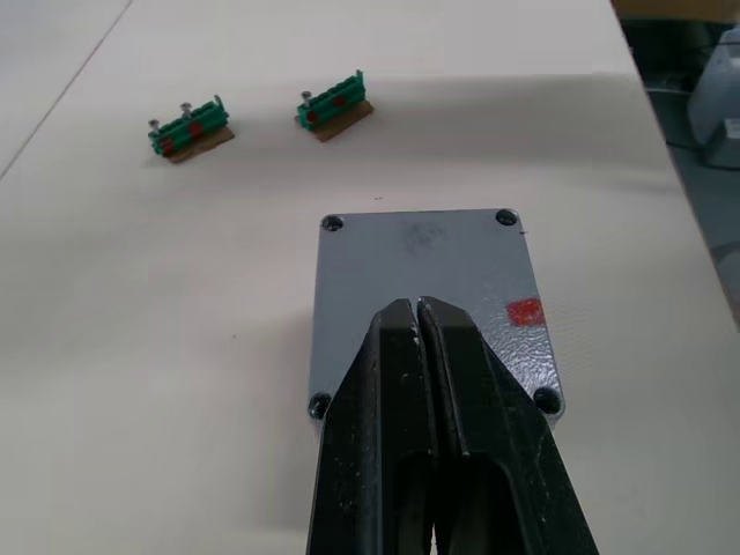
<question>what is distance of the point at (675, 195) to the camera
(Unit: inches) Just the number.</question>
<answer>9.3</answer>
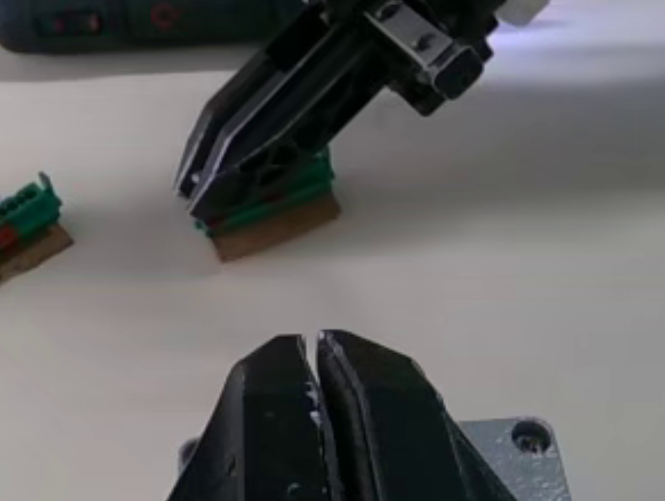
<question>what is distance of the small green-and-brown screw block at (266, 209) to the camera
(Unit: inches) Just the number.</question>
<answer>11.8</answer>
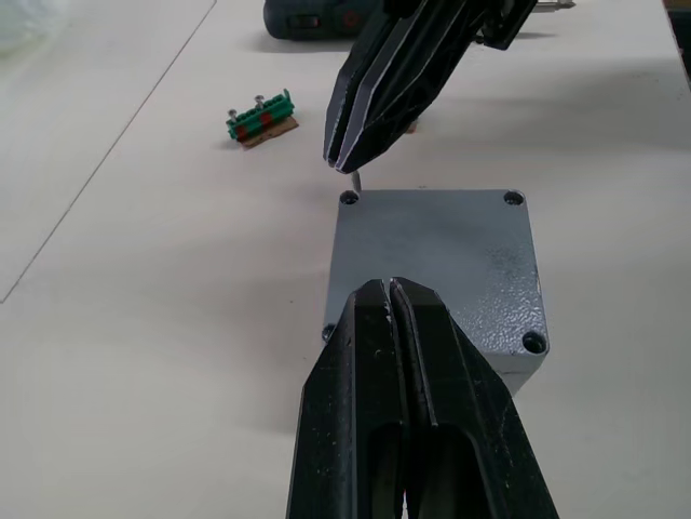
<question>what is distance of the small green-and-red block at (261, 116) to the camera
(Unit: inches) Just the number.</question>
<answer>11.5</answer>
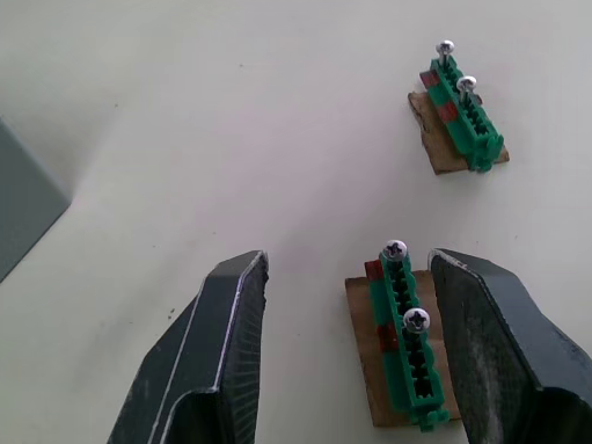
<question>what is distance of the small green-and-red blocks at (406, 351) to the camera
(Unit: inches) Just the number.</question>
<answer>4.5</answer>
